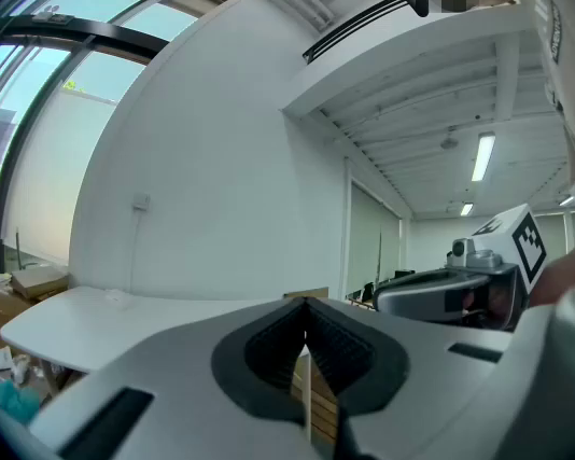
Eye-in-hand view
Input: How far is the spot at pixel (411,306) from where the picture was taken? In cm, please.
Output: about 11.2cm
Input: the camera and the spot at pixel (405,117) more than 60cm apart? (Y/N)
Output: Y
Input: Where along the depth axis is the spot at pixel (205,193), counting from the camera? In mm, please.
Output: about 953mm
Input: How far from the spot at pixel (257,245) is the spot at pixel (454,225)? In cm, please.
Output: about 515.5cm
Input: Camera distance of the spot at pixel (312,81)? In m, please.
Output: about 1.054m
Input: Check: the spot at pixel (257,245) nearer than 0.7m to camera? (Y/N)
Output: N
